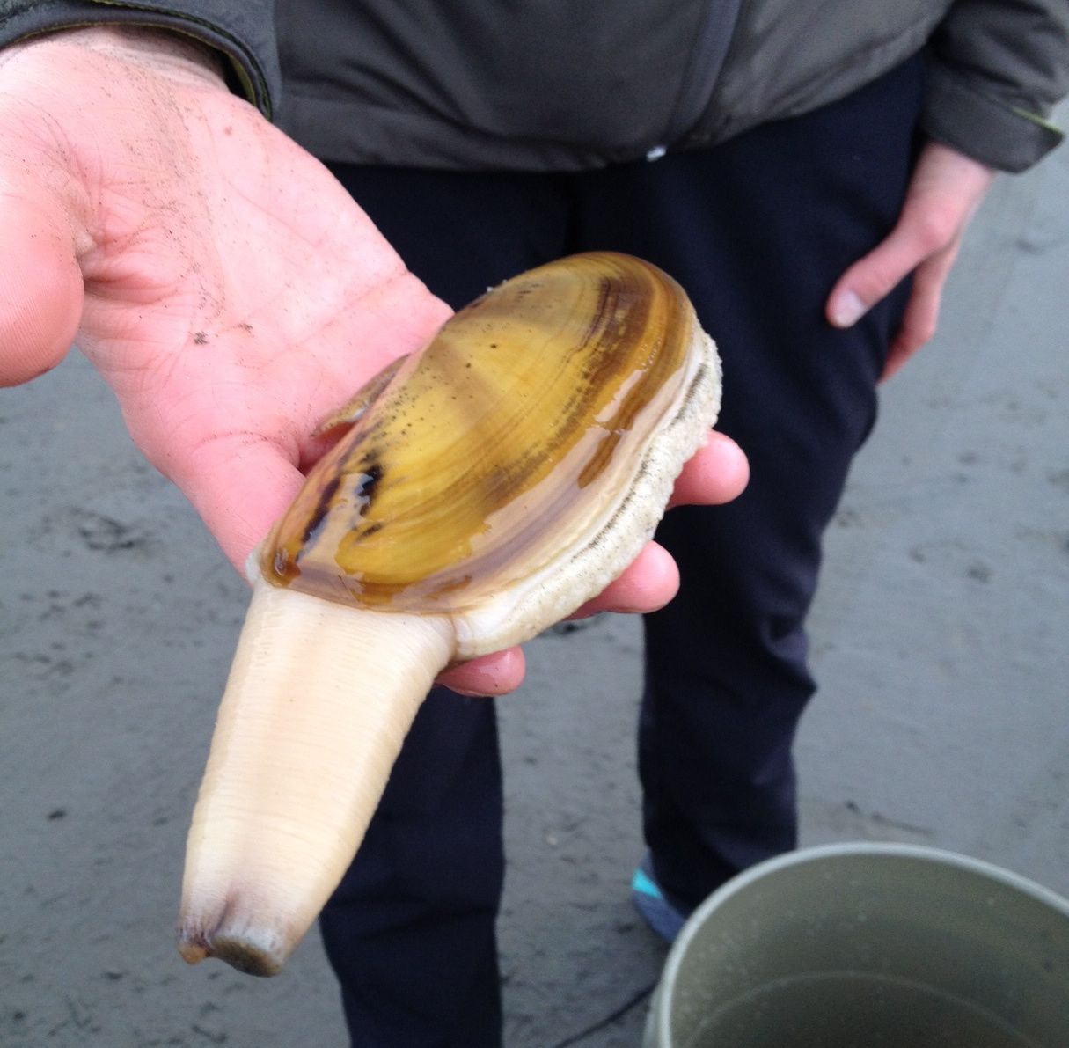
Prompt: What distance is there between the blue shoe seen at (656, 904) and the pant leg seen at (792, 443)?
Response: About 0.6 meters.

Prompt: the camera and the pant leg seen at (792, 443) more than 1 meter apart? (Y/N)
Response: Y.

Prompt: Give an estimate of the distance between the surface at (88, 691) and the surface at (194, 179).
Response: About 0.9 meters.

